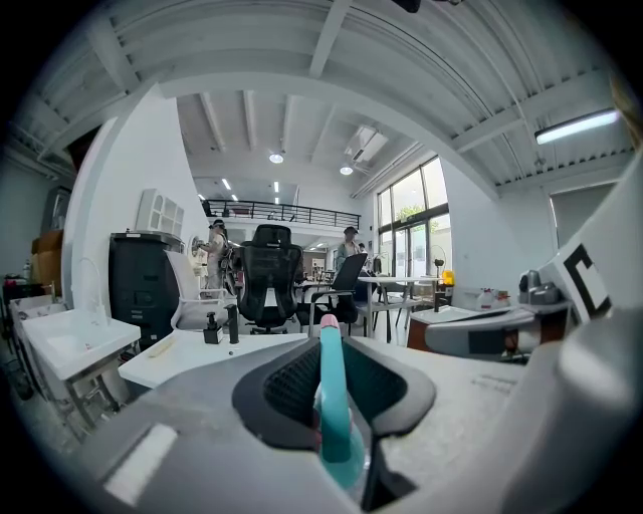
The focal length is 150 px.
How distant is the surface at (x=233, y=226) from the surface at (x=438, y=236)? 677 centimeters
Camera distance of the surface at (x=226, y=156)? 483 centimeters
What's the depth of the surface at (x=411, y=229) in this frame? 457 centimeters
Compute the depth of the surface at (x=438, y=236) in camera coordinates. 360 centimeters
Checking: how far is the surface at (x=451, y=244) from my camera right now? 301 centimeters
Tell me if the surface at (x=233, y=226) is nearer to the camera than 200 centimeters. no
